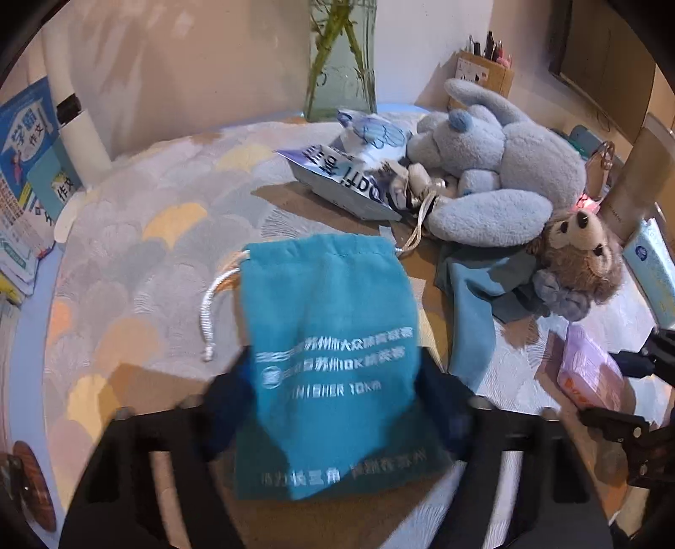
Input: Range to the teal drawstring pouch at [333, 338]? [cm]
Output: 10.4 cm
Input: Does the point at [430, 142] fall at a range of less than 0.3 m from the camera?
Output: yes
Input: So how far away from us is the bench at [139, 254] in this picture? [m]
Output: 0.150 m
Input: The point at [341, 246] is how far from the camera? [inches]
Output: 5.2 in
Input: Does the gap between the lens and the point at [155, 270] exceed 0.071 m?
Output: yes
